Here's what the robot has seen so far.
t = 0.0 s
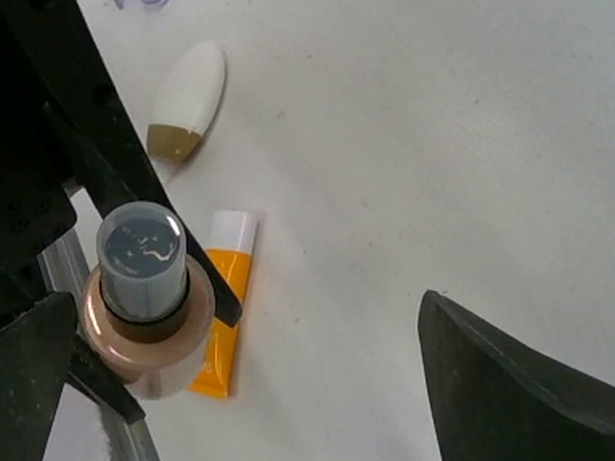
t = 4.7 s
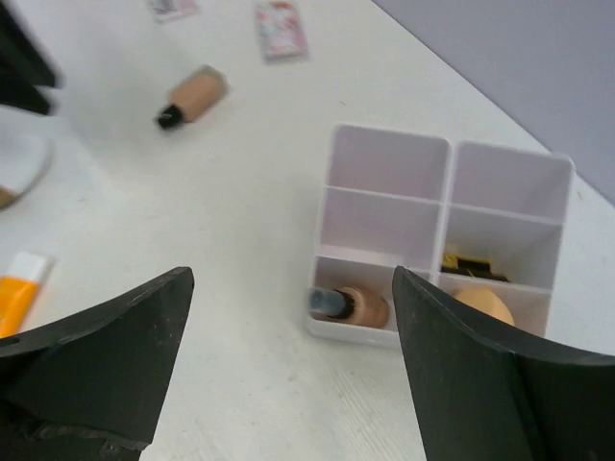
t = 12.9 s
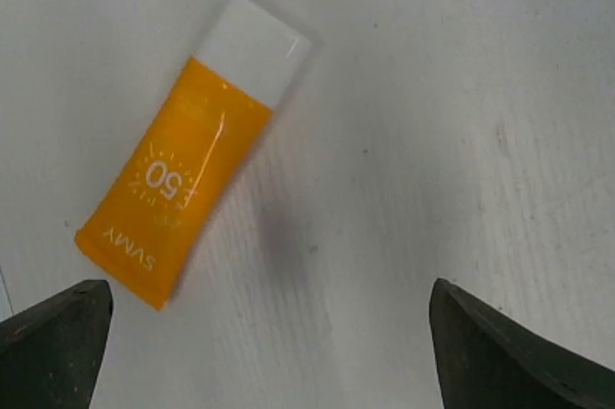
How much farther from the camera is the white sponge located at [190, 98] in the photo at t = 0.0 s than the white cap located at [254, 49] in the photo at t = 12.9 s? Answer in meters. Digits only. 0.261
